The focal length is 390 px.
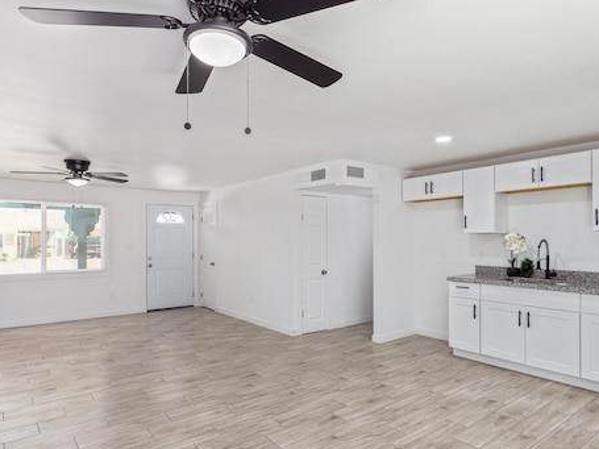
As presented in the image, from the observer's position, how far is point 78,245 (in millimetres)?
7346

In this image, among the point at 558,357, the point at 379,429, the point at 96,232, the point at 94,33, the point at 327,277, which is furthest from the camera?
the point at 96,232

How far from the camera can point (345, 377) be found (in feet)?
13.1

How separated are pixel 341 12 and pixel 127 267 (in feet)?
23.3

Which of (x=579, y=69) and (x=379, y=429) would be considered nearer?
(x=579, y=69)

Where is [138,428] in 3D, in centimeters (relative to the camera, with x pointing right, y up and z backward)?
(-124, -159, -300)

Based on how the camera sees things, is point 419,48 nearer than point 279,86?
Yes

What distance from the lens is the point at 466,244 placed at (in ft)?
17.0

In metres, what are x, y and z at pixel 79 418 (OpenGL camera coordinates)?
(-1.80, -1.59, -3.19)

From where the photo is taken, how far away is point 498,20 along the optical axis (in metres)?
1.86

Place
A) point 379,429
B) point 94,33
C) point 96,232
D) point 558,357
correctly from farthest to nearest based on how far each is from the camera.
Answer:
point 96,232 → point 558,357 → point 379,429 → point 94,33

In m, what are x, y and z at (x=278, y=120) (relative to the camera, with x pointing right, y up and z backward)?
(-0.18, 0.89, -3.40)

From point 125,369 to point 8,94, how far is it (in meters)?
2.99

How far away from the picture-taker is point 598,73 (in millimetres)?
2425

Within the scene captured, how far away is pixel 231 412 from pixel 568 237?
3.94 m

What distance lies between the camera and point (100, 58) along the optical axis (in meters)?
2.26

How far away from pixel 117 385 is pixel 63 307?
3972 mm

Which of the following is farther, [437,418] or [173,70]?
[437,418]

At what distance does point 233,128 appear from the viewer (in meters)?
3.66

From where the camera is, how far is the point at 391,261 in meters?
5.49

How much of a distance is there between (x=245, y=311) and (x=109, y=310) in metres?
2.74

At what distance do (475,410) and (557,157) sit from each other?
105 inches

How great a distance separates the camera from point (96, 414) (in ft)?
10.7
